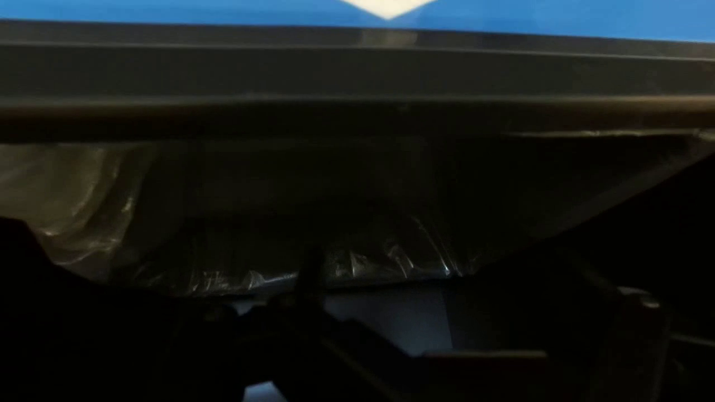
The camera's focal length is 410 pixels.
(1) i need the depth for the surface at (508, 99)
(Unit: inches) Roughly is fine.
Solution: 5
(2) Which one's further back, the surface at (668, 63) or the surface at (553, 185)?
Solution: surface at (553, 185)
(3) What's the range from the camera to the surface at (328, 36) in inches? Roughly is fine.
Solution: 5
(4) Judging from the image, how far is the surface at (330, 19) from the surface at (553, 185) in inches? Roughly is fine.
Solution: 11
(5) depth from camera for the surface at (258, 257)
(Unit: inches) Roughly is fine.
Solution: 20
